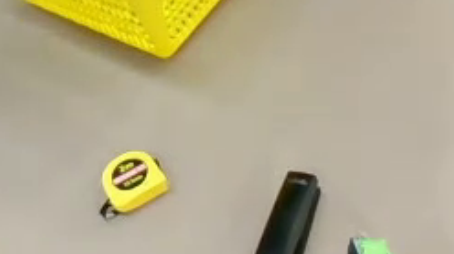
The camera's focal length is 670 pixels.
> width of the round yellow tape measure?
0.059 meters
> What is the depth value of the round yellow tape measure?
0.671 meters
